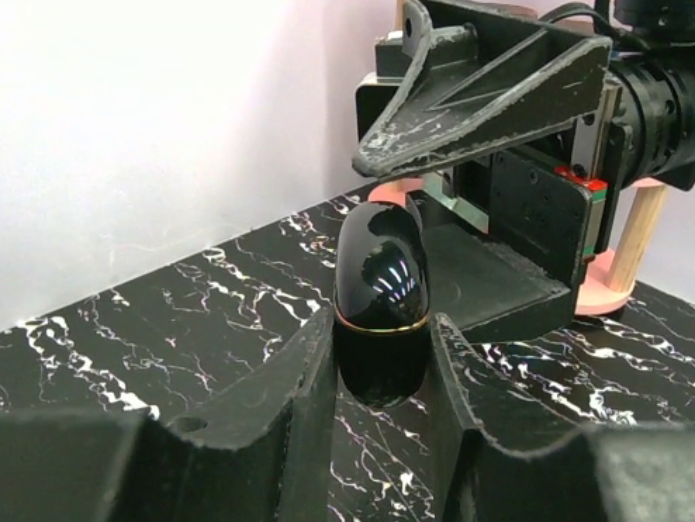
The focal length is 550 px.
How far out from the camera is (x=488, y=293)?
192mm

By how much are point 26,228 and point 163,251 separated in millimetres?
162

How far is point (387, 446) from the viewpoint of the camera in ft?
1.584

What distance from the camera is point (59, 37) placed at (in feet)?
1.689

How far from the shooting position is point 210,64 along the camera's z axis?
2.079ft

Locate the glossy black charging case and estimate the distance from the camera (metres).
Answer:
(380, 283), 0.121 metres

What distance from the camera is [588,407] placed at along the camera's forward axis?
20.69 inches

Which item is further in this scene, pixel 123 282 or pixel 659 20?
pixel 123 282

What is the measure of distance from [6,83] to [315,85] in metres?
0.376

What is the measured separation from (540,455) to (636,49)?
23.0cm

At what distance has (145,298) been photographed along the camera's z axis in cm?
65.1

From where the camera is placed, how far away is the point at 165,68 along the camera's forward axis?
0.598 m

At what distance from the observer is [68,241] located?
1.990ft

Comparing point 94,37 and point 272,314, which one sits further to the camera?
point 272,314

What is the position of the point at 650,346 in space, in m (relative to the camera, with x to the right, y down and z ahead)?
(0.348, 0.099, 0.603)

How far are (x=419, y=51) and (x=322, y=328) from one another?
10.7 cm

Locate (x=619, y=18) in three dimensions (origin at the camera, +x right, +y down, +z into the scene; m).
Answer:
(0.115, -0.102, 0.221)

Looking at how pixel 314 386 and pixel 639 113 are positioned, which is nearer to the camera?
pixel 314 386
